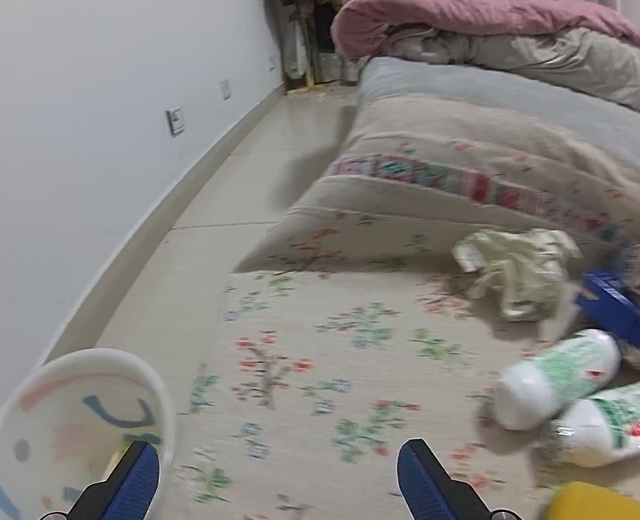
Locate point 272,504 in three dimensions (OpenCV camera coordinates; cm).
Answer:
(-2.3, 12.3, 16.2)

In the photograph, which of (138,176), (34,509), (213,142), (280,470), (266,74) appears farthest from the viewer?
(266,74)

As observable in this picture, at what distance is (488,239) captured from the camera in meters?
0.273

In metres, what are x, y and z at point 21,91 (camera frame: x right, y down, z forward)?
(-0.535, -0.366, 0.505)

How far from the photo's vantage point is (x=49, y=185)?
604 mm

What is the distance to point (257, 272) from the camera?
0.316m

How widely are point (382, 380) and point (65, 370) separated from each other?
0.879 feet

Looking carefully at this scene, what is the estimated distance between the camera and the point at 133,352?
682mm

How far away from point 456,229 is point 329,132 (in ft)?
4.861

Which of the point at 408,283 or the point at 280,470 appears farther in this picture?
the point at 408,283

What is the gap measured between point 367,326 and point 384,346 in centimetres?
2.1

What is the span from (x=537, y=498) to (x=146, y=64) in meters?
1.209

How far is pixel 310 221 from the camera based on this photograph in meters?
0.302

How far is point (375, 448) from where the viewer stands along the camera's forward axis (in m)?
0.187

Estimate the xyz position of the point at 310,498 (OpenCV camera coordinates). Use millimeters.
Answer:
(-2, 120, 165)

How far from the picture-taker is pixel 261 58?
1985 mm

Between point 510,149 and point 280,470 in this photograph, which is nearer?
point 280,470

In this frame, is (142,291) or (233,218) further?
(233,218)

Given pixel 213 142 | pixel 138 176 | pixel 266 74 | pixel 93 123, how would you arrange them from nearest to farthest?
1. pixel 93 123
2. pixel 138 176
3. pixel 213 142
4. pixel 266 74

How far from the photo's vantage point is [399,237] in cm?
29.2

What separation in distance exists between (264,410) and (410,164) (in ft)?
0.670

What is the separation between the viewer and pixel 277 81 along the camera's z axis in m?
2.314

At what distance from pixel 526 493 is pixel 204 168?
132.6cm
